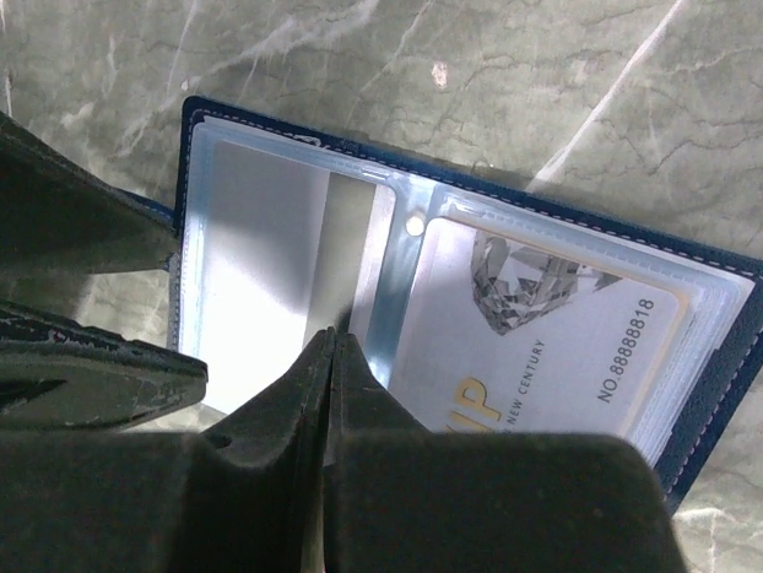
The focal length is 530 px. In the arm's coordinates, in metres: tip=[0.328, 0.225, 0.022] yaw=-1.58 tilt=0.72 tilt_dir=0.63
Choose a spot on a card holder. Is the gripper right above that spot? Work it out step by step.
Card holder: pixel (542, 318)
Where the gripper would land: (354, 328)
Error right in the image ≈ 0.055 m
Error up in the image ≈ 0.019 m
Image right, in the arm's axes = (cos(yaw), sin(yaw)) = (cos(-1.58), sin(-1.58)) = (-0.009, -1.000)
Image up, in the arm's axes = (-sin(yaw), cos(yaw)) = (1.000, -0.009)
Move = error right · image right + error up · image up = 0.055 · (-0.009, -1.000) + 0.019 · (1.000, -0.009) = (0.019, -0.055) m
Target = tip + move = (0.328, 0.225) + (0.019, -0.055) = (0.347, 0.170) m
Distance to move = √(0.019² + (-0.055)²) = 0.058 m
Lined up (within 0.02 m)? 0.058 ≥ 0.02, so no
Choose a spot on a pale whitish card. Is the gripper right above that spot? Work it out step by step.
Pale whitish card: pixel (539, 358)
Where the gripper would land: (354, 328)
Error right in the image ≈ 0.055 m
Error up in the image ≈ 0.009 m (as if seen from straight overhead; perspective puts the point's pixel below the landing spot)
Image right, in the arm's axes = (cos(yaw), sin(yaw)) = (cos(-1.58), sin(-1.58)) = (-0.009, -1.000)
Image up, in the arm's axes = (-sin(yaw), cos(yaw)) = (1.000, -0.009)
Move = error right · image right + error up · image up = 0.055 · (-0.009, -1.000) + 0.009 · (1.000, -0.009) = (0.009, -0.055) m
Target = tip + move = (0.328, 0.225) + (0.009, -0.055) = (0.337, 0.170) m
Distance to move = √(0.009² + (-0.055)²) = 0.056 m
Lined up (within 0.02 m)? 0.056 ≥ 0.02, so no
